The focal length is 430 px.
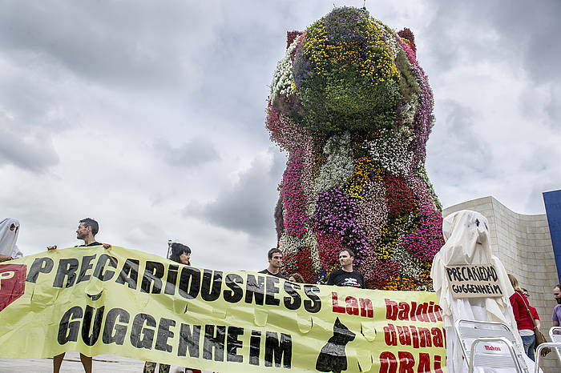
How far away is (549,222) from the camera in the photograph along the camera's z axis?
46.2ft

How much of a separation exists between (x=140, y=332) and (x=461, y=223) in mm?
3924

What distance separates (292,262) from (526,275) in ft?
27.5

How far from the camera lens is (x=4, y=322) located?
5.11m

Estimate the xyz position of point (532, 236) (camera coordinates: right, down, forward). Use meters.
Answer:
(8.79, 1.75, 14.99)

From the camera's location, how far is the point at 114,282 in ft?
17.7

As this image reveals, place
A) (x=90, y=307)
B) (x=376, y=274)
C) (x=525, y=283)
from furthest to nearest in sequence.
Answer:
1. (x=525, y=283)
2. (x=376, y=274)
3. (x=90, y=307)

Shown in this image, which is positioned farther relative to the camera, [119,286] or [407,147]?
[407,147]

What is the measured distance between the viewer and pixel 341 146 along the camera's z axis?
11781 millimetres

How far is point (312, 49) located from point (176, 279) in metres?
7.55

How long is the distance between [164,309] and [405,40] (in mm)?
12217

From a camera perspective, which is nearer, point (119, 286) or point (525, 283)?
point (119, 286)

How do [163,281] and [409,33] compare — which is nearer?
[163,281]

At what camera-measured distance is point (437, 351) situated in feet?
18.9

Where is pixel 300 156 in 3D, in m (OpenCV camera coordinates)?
(0.59, -0.87, 12.41)

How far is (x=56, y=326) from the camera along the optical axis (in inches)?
201

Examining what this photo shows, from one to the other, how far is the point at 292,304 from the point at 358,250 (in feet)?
17.6

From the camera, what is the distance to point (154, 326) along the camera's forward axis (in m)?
5.16

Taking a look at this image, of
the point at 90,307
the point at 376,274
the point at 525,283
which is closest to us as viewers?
the point at 90,307

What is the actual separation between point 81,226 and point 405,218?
318 inches

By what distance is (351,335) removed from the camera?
5551 mm

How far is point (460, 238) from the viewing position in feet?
15.7

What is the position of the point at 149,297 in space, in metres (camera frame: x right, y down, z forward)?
(-1.65, 1.40, 5.41)
